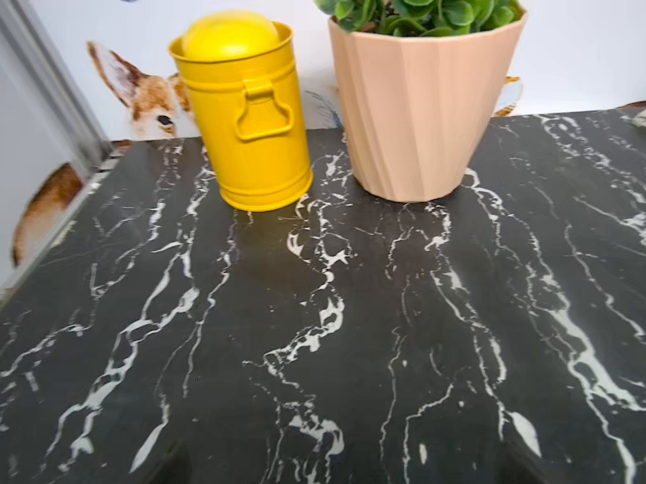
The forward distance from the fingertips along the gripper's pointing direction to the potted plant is 17 cm.
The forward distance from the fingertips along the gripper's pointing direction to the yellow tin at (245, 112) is 20 cm.
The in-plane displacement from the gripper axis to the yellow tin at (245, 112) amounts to 7 cm left and 8 cm up.
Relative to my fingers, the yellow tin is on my left.
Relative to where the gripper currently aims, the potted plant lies 5 cm right and 9 cm up.
